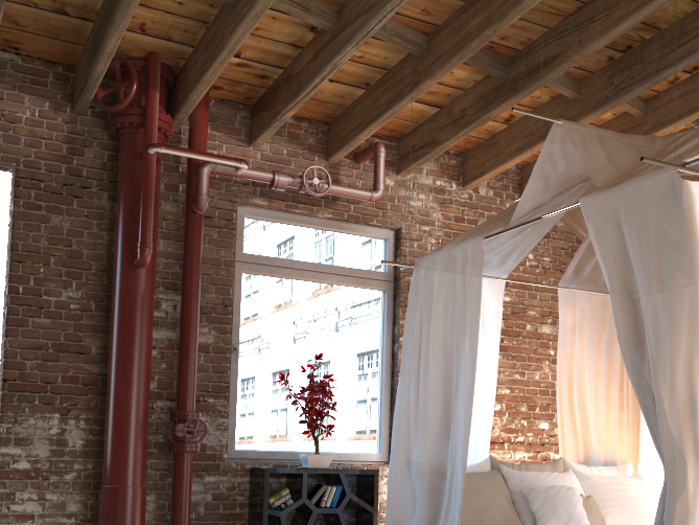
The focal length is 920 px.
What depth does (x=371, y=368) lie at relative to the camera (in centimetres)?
693

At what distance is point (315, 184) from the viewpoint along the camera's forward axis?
21.0 ft

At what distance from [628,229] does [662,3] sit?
1.52 m

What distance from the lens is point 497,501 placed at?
5.23 meters

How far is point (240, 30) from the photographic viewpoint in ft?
17.1

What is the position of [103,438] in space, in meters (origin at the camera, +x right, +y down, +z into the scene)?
(-1.56, 1.12, 5.94)

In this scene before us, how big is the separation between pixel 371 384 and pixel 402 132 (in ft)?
6.27

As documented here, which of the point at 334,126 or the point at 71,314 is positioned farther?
the point at 334,126

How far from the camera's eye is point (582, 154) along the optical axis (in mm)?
4530

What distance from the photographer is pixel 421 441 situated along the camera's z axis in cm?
515

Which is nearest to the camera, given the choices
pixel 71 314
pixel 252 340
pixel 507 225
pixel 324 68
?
pixel 507 225

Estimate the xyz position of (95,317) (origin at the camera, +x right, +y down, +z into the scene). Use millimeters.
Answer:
(-1614, 361, 6068)

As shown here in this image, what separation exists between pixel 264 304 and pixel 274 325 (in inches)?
6.4

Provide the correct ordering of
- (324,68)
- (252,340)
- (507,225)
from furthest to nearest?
(252,340)
(324,68)
(507,225)

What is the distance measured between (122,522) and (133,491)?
0.20 meters

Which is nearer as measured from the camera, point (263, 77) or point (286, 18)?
point (286, 18)

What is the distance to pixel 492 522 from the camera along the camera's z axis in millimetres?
5146

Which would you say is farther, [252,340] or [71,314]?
[252,340]

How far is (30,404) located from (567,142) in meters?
3.56

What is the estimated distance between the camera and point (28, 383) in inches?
229

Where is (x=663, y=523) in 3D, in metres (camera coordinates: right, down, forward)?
(1.25, 1.03, 3.48)

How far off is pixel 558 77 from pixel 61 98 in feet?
10.4

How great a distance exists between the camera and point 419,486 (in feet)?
16.7
